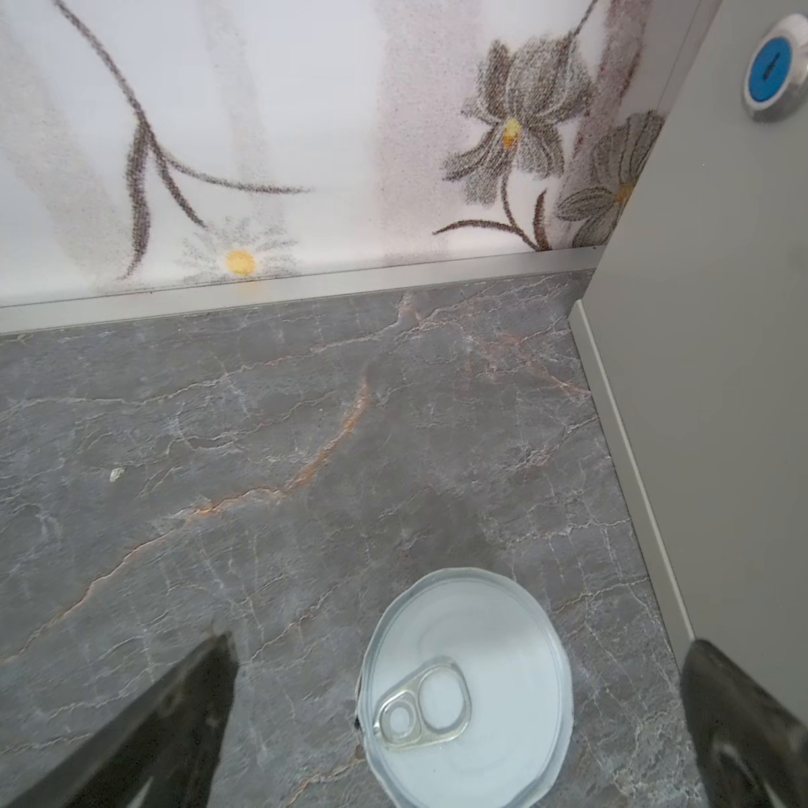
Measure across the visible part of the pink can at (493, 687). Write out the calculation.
True span ≈ 7.5 cm
Opposite edges: (357, 687), (572, 687)
Apparent span = 572 − 357 = 215 px
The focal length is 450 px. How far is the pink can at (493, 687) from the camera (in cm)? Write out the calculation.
Depth = focal length × true span / apparent span = 450 × 7.5 / 215 = 15.7 cm
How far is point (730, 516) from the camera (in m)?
0.181
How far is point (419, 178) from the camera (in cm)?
29.9
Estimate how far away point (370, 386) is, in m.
0.275
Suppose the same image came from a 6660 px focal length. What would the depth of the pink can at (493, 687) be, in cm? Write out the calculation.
Depth = focal length × true span / apparent span = 6660 × 7.5 / 215 = 232.3 cm
